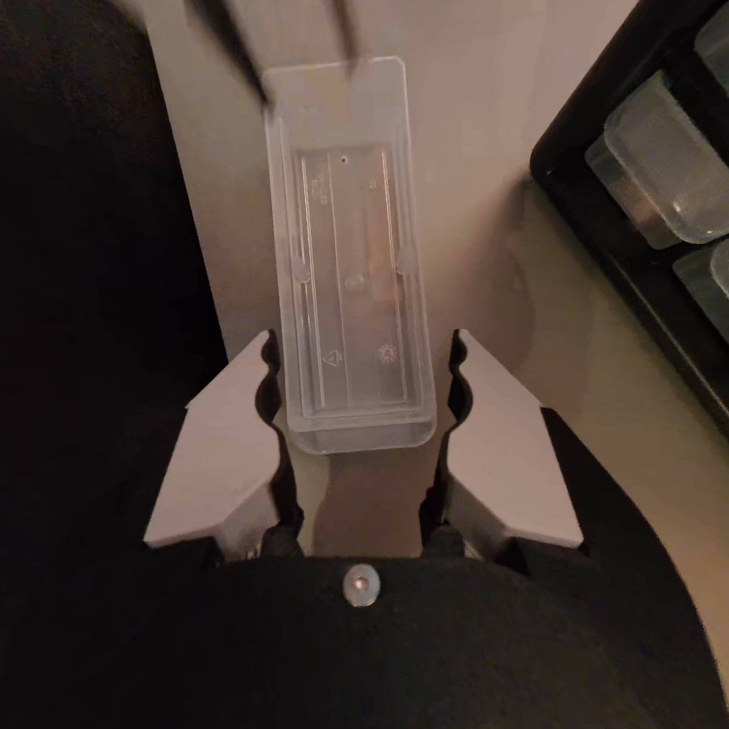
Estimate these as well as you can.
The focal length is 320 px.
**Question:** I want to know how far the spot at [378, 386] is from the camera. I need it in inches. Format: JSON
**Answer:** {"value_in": 6.3}

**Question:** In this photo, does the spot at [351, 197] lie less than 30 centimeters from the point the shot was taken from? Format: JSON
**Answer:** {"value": true}

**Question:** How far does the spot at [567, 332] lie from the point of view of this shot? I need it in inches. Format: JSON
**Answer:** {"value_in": 6.2}

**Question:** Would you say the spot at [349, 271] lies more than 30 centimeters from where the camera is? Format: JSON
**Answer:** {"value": false}

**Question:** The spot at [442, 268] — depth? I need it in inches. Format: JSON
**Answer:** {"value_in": 6.3}

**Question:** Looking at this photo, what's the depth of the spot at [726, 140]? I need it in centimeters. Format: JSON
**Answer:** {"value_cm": 9.6}

